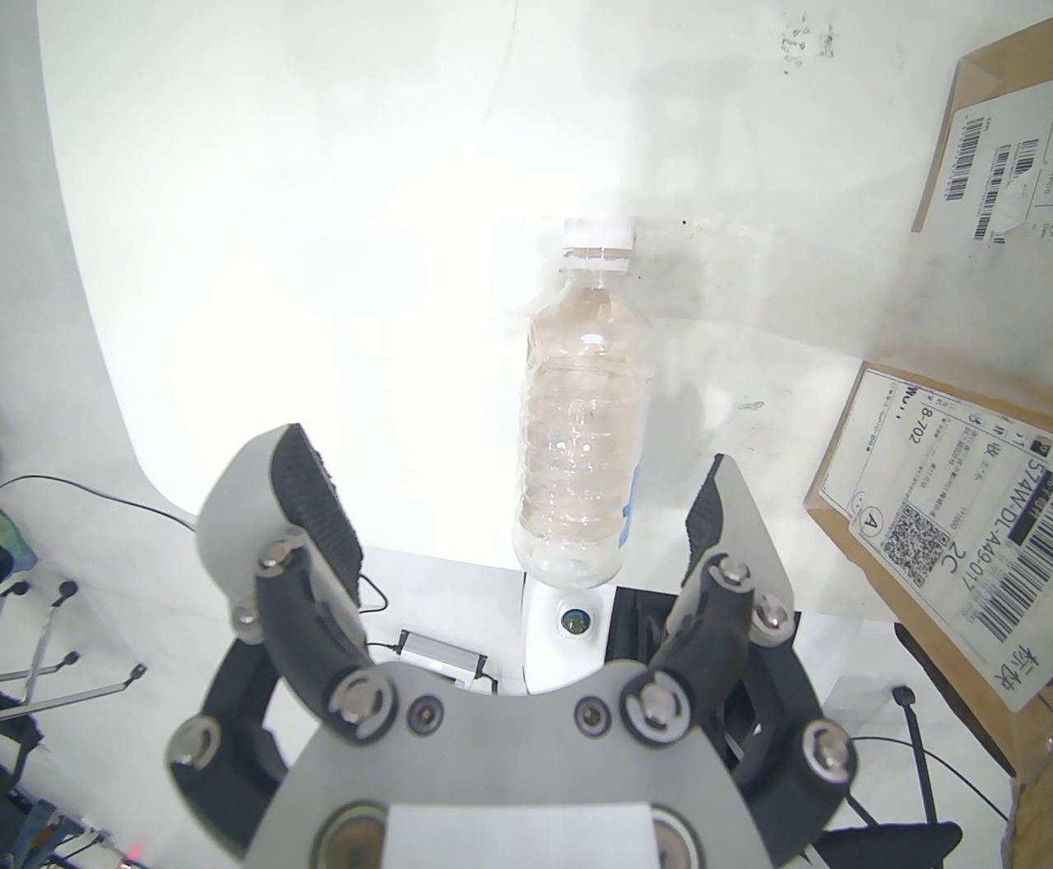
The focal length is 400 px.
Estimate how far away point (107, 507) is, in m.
1.218
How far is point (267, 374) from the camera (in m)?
0.251
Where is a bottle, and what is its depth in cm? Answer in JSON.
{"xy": [590, 369], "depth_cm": 17.2}
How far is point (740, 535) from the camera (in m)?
0.095
